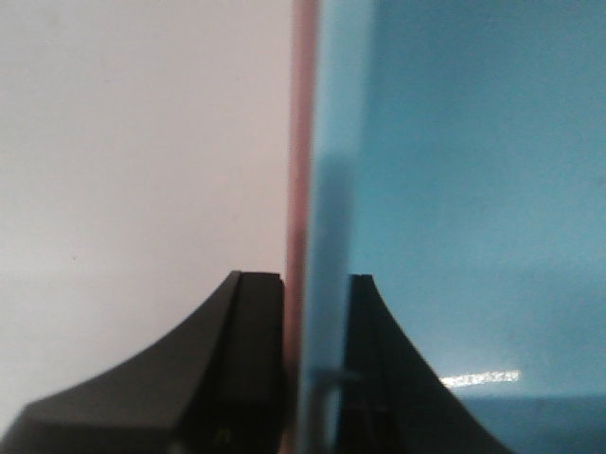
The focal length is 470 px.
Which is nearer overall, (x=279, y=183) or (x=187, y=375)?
(x=187, y=375)

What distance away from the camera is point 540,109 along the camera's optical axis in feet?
0.54

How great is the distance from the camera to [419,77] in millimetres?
160

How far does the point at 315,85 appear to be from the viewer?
182 mm

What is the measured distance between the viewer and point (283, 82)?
7.56 inches

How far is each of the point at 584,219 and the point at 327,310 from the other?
146 millimetres

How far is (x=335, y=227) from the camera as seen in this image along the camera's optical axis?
141 millimetres

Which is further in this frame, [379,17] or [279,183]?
[279,183]

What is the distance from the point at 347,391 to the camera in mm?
72

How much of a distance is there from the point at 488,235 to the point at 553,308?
0.148 ft

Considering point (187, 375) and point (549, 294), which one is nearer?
point (187, 375)

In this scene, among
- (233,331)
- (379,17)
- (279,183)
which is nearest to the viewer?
(233,331)

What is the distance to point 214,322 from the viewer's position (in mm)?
90

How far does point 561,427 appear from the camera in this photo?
20.8cm

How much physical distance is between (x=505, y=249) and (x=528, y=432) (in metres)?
0.09

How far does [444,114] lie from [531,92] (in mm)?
30

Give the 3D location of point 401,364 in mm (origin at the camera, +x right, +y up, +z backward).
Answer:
(19, -28, -81)

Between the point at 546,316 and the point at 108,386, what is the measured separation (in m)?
0.18

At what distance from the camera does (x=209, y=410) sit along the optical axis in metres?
0.07

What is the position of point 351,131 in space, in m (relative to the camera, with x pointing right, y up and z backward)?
(0.021, 0.026, -0.163)

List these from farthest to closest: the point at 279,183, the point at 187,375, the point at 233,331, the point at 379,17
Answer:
the point at 279,183
the point at 379,17
the point at 233,331
the point at 187,375

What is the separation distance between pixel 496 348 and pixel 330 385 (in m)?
0.14

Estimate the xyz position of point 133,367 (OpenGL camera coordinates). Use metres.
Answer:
(-0.025, -0.026, -0.074)
